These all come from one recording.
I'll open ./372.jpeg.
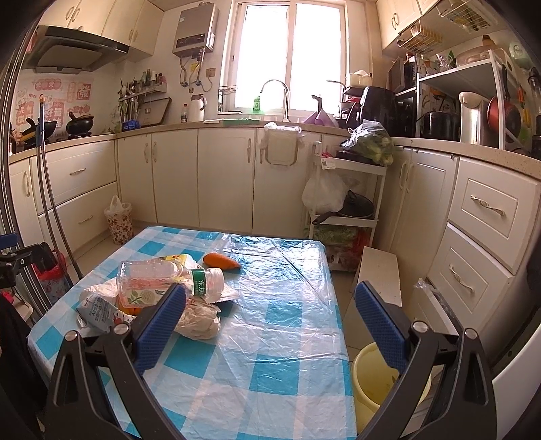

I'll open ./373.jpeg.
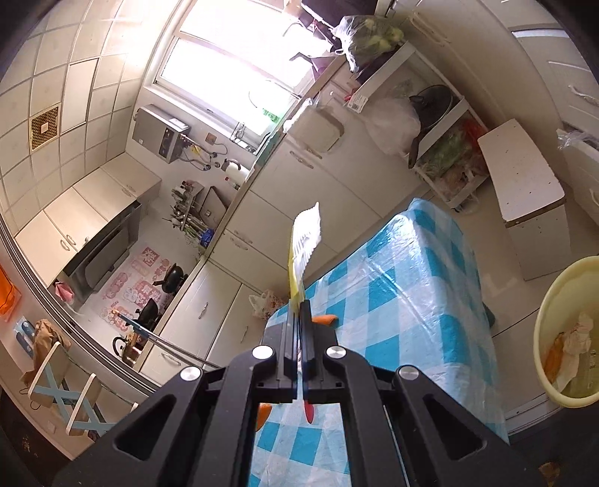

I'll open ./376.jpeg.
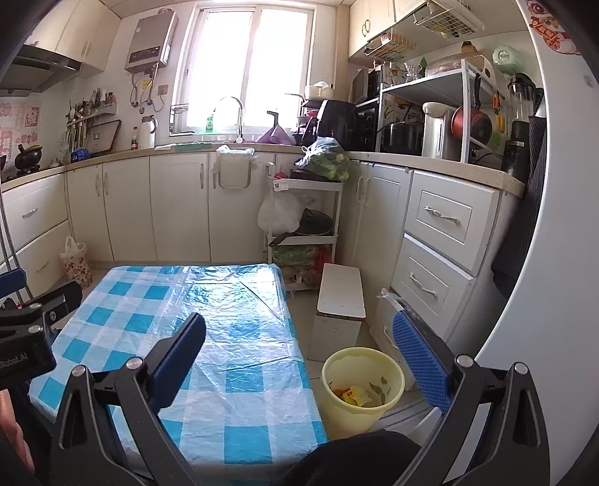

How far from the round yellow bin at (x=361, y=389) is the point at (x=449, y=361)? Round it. 0.66 metres
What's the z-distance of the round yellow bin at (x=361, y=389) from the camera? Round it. 0.59 metres
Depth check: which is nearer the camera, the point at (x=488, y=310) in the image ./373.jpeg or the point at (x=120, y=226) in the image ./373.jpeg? the point at (x=488, y=310) in the image ./373.jpeg
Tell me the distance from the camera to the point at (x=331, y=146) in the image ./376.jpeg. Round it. 0.97 metres
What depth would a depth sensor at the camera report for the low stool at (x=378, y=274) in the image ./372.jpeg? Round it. 0.69 metres
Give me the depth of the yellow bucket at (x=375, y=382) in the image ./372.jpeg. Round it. 0.44 metres
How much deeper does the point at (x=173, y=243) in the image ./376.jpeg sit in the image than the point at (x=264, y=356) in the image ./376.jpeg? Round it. 0.92 metres
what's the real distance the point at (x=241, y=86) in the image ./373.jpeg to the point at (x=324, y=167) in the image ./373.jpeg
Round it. 1.07 metres
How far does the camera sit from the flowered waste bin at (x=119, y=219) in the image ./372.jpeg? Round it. 1.14 metres
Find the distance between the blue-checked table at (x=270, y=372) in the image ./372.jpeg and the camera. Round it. 0.21 metres
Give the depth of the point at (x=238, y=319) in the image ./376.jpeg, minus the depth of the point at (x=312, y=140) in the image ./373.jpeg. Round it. -0.46 metres
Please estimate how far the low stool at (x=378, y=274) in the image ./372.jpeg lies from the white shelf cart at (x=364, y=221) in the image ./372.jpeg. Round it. 0.37 metres
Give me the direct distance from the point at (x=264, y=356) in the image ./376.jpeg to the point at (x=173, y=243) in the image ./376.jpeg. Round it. 1.19 metres
